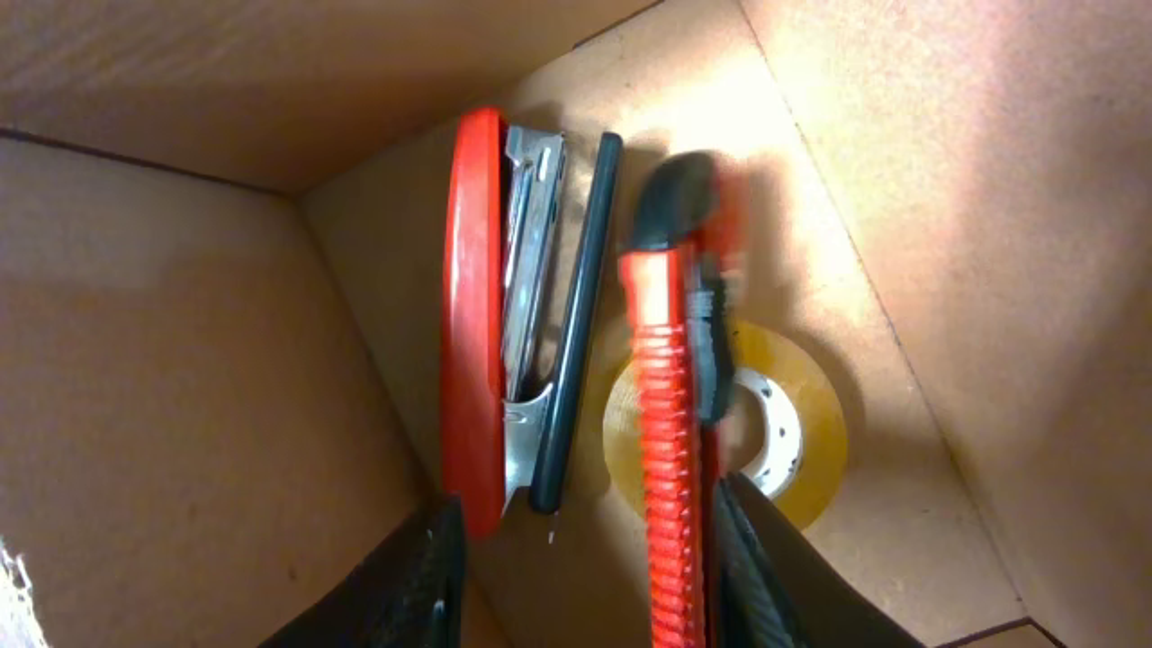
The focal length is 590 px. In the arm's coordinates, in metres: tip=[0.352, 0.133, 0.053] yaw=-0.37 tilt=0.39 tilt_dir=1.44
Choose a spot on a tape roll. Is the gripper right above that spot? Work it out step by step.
Tape roll: pixel (769, 359)
Going straight down, the gripper lands at: (594, 438)
Offset right in the image ≈ 0.042 m
Offset up in the image ≈ 0.024 m
Image right, in the arm's axes = (cos(yaw), sin(yaw)) = (cos(-0.37), sin(-0.37)) = (0.932, -0.362)
Image up, in the arm's axes = (-sin(yaw), cos(yaw)) = (0.362, 0.932)
Move = offset right × image right + offset up × image up = 0.042 × (0.932, -0.362) + 0.024 × (0.362, 0.932) = (0.048, 0.007) m
Goal = tip + move = (0.352, 0.133) + (0.048, 0.007) = (0.400, 0.140) m
Distance to move = √(0.048² + 0.007²) = 0.049 m
Lined up (within 0.02 m)? 0.049 ≥ 0.02, so no
